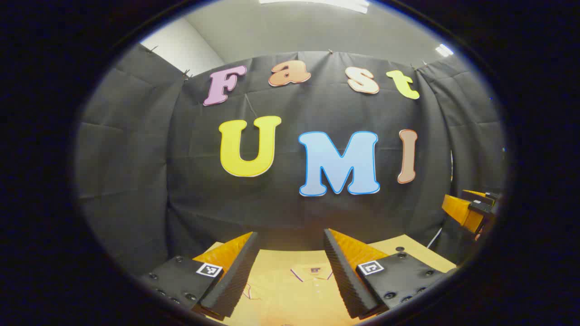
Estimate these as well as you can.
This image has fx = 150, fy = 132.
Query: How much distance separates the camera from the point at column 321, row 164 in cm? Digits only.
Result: 64.1
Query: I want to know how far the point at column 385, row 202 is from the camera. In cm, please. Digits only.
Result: 56.8
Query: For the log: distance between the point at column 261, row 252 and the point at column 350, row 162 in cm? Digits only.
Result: 69.4
